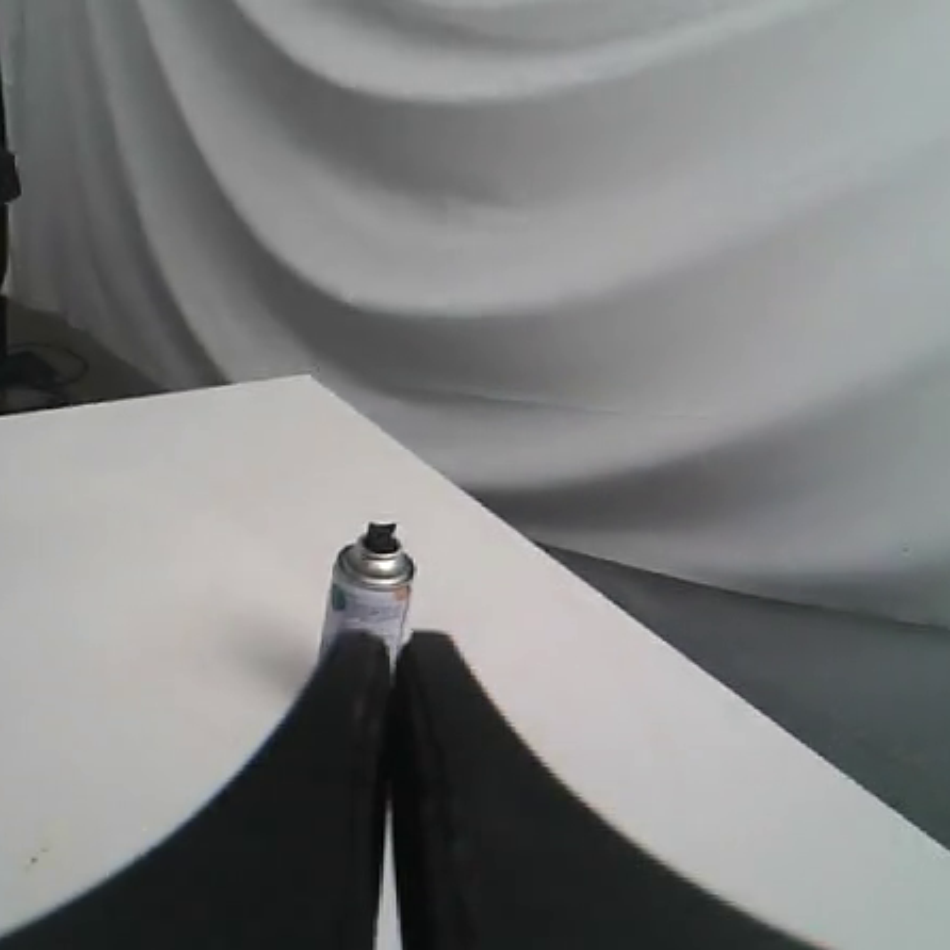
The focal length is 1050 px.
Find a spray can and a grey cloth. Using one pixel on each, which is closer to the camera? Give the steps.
Spray can: at (371, 574), depth: about 71.0 cm
Grey cloth: at (940, 718), depth: about 102.1 cm
Depths: 71.0 < 102.1
Closer to the camera: spray can
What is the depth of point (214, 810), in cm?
7.8
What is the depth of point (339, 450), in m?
1.144
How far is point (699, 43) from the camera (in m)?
1.041
